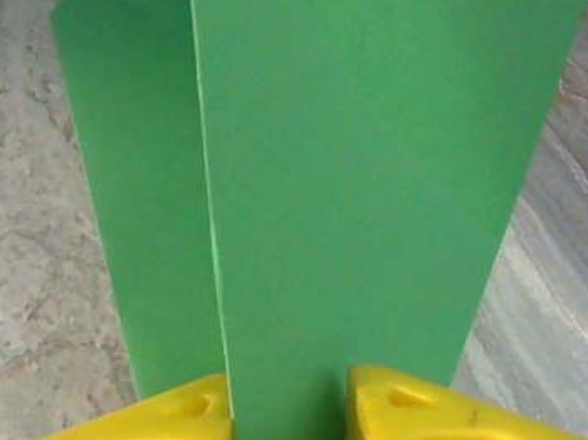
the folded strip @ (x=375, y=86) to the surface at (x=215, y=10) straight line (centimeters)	3.1
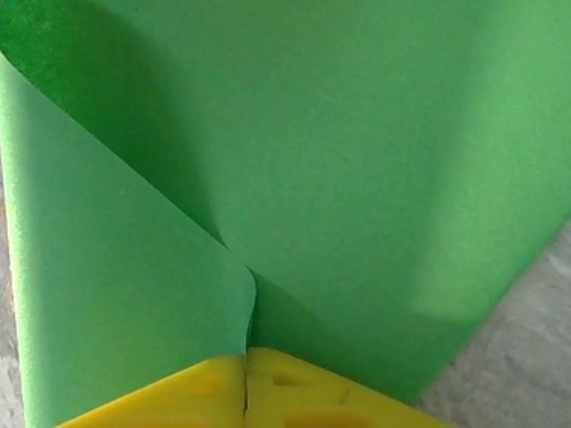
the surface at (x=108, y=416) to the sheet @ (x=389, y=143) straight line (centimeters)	5.3
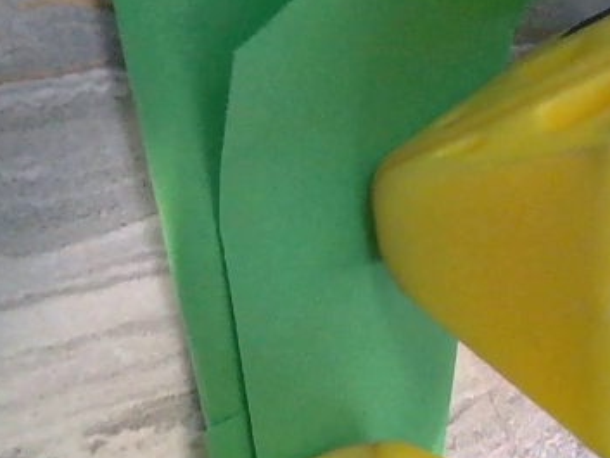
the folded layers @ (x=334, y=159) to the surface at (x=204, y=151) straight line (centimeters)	1.6
